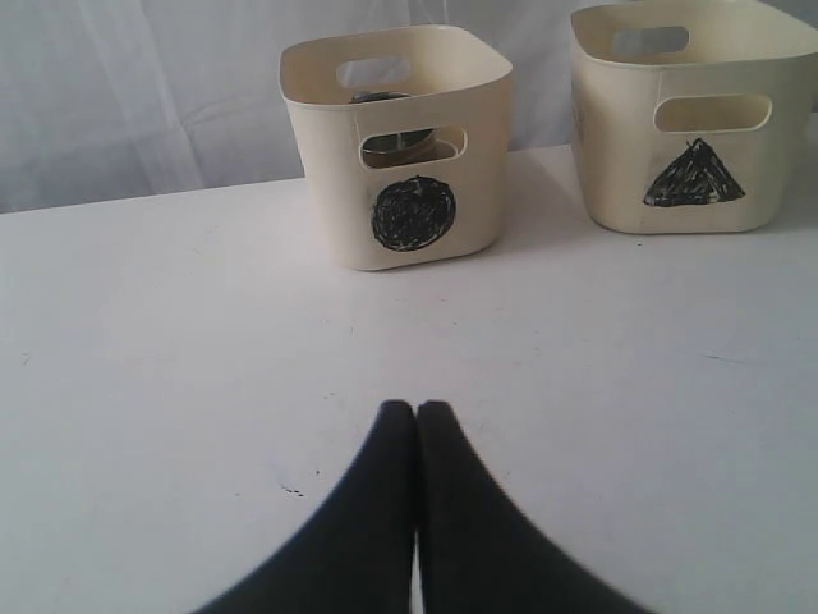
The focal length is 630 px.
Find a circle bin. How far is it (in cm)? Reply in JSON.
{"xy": [424, 207], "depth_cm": 49.0}
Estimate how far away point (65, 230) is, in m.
0.65
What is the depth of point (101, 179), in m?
0.77
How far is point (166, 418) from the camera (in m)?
0.40
